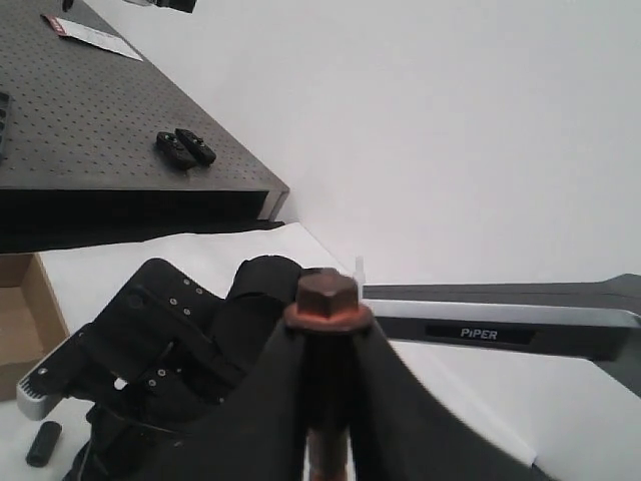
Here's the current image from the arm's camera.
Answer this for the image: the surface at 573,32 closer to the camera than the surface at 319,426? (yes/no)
No
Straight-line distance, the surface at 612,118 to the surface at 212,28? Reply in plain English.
They're about 867 millimetres apart.
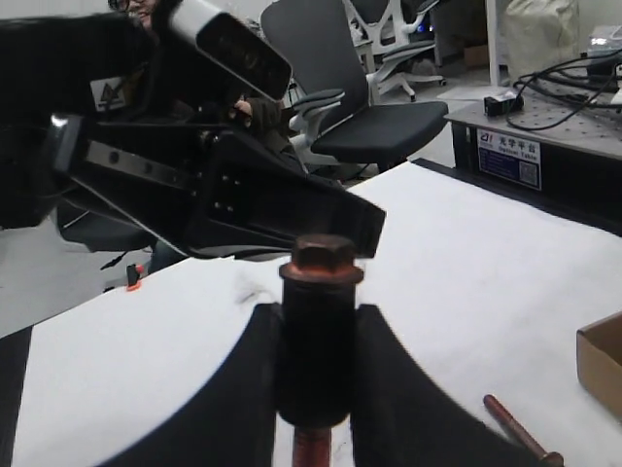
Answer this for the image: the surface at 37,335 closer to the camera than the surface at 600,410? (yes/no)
No
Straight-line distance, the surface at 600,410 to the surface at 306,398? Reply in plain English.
They're about 321 millimetres apart.
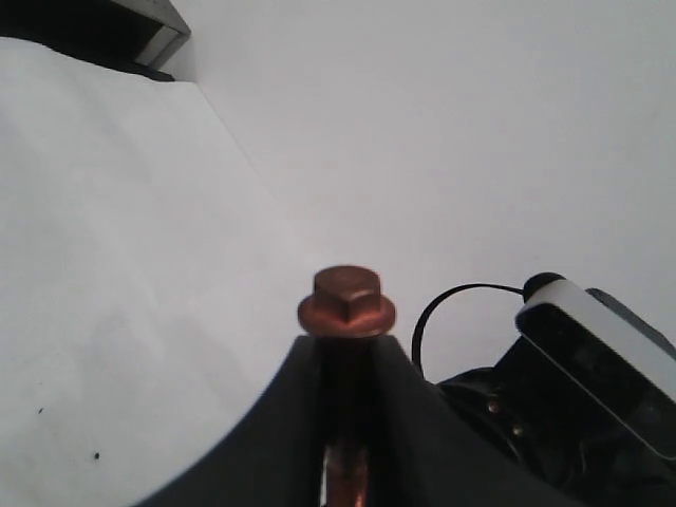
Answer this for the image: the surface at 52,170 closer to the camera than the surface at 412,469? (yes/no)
No
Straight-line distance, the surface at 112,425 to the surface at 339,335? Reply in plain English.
They're about 299 millimetres apart.
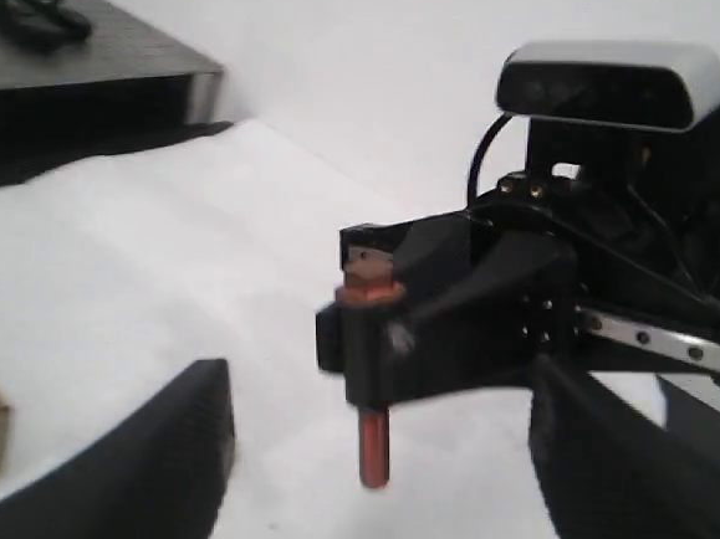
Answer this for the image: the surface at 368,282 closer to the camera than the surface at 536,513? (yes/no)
Yes
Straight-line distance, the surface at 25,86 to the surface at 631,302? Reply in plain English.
They're about 543 millimetres apart.
